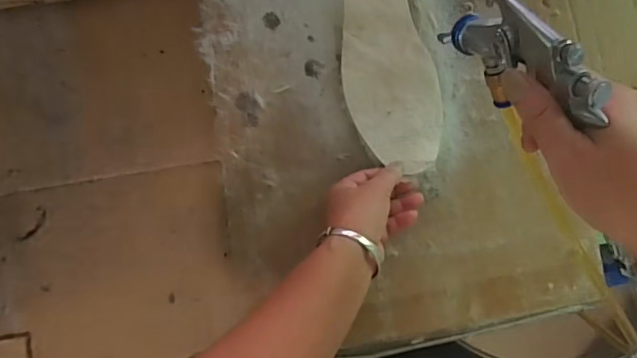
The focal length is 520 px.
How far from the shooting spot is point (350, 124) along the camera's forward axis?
544 millimetres

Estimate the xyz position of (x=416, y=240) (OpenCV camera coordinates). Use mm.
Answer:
(105, 63, 538)

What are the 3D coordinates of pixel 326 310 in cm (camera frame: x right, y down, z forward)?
(1.0, 9.7, 39.9)

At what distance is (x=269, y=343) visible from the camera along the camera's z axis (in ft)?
1.19

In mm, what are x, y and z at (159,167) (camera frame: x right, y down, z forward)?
(-154, -14, 555)

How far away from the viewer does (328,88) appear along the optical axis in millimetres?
544

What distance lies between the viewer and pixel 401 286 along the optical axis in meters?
0.54

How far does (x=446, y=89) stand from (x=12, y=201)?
17.54 inches

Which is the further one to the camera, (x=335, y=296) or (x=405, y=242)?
(x=405, y=242)

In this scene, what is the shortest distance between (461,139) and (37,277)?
0.44m

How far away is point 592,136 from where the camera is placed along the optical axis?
258mm

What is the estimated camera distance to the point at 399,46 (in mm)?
522

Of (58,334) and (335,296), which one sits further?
(58,334)

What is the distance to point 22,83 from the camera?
57.1cm

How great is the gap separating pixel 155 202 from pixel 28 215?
0.12 m

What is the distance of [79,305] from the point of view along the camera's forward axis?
1.831ft

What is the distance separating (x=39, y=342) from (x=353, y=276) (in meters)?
0.33

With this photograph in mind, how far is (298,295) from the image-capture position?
1.291 feet

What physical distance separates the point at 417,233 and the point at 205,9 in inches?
12.68

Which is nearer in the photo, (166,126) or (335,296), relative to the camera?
(335,296)

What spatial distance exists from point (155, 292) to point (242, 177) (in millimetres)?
139
